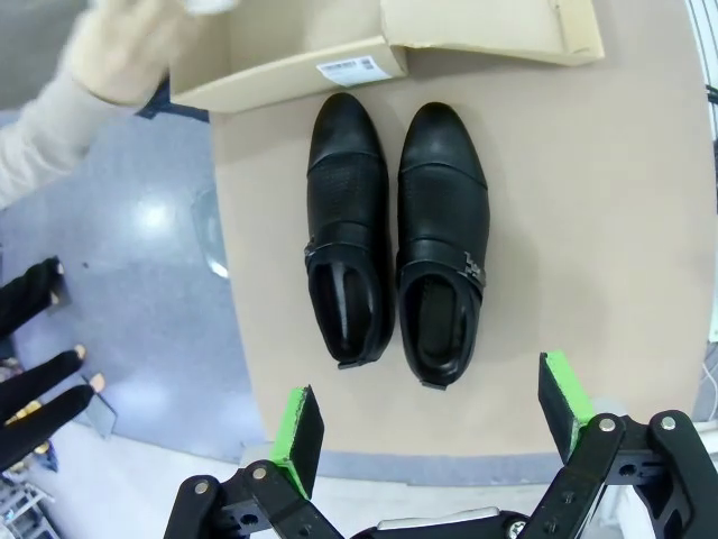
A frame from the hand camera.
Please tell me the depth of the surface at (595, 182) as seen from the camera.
37.3 centimeters.
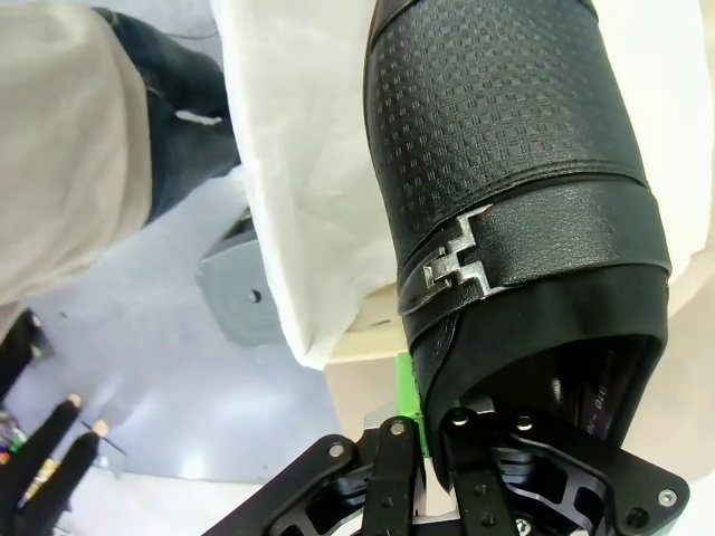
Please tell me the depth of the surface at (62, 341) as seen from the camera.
162.6 centimeters.
